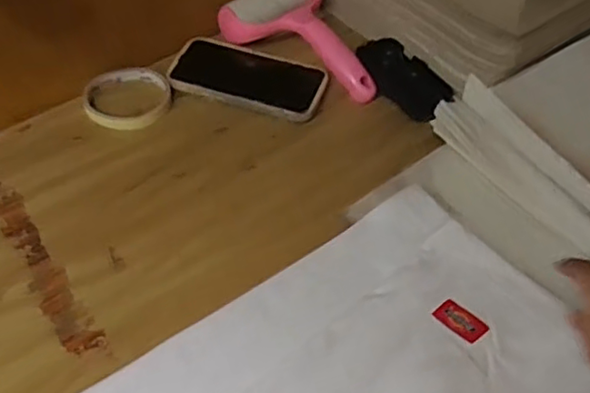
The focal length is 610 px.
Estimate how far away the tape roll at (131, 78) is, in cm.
61.7
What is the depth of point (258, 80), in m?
0.636
